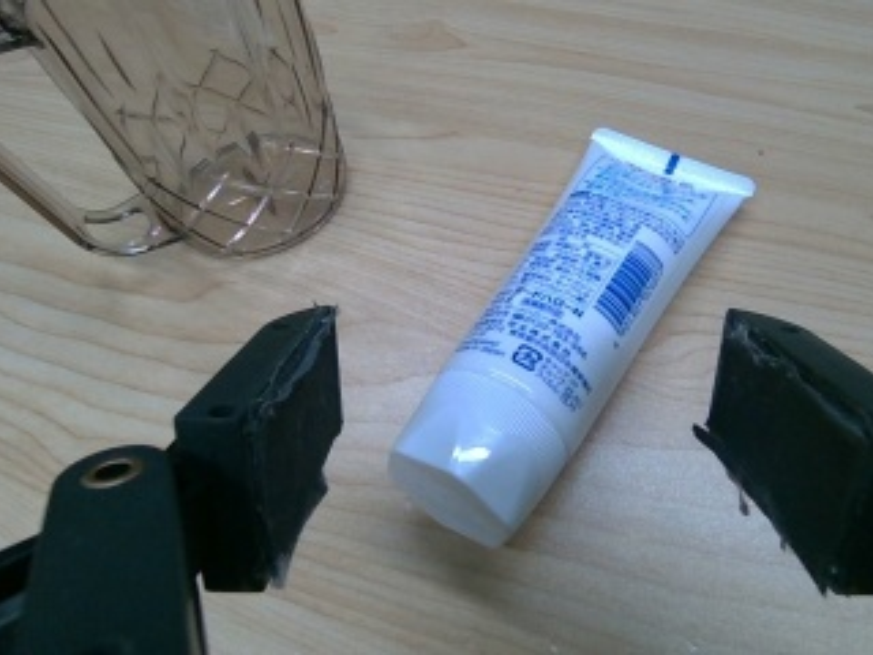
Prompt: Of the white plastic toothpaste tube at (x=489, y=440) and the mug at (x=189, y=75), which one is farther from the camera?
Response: I think the mug.

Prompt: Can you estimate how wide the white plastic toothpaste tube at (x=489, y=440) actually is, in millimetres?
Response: Probably around 38 mm.

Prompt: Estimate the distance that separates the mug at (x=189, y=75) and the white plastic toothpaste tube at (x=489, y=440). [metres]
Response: Straight line: 0.122 m.

